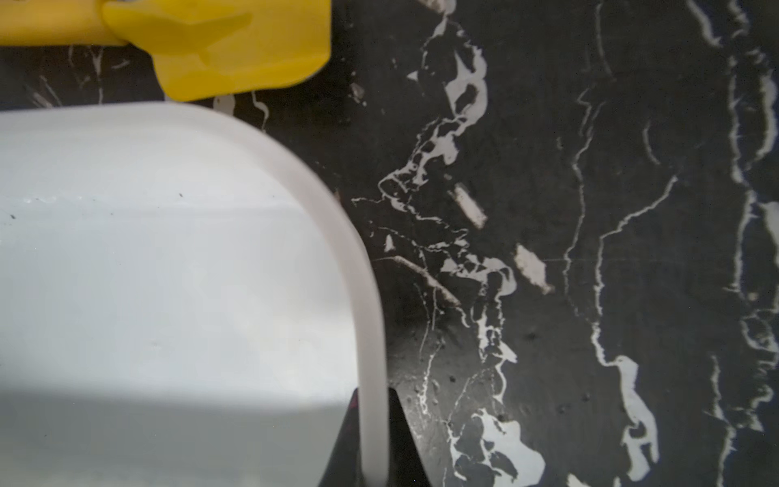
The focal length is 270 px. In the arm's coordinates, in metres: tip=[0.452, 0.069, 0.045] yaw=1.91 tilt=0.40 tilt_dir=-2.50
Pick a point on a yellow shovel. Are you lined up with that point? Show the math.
Yellow shovel: at (237, 50)
Going straight down, the gripper lands at: (387, 359)
Error right in the picture ≈ -0.058 m
Error up in the picture ≈ 0.120 m
Picture right, in the arm's axes = (cos(yaw), sin(yaw)) = (cos(1.91), sin(1.91)) = (-0.333, 0.943)
Picture up, in the arm's axes = (-sin(yaw), cos(yaw)) = (-0.943, -0.333)
Move = error right × picture right + error up × picture up = -0.058 × (-0.333, 0.943) + 0.120 × (-0.943, -0.333) = (-0.094, -0.095) m
New position = tip + move = (0.452, 0.069) + (-0.094, -0.095) = (0.358, -0.026) m
Distance to move = √((-0.094)² + (-0.095)²) = 0.134 m
Lined up (within 0.02 m)? 0.134 ≥ 0.02, so no
